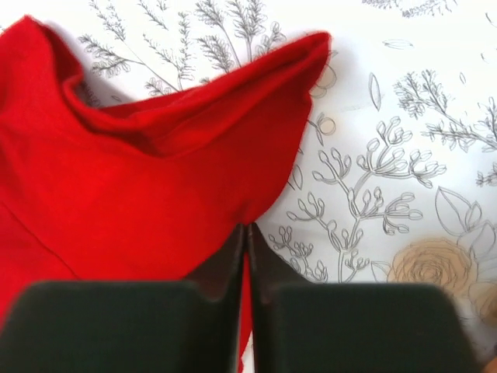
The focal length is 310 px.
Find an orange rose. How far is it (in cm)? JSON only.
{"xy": [439, 262], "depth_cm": 14.5}
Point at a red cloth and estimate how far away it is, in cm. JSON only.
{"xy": [130, 190], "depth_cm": 14.8}
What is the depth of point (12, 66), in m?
0.125
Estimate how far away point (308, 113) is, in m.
0.128
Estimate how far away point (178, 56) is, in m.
0.129
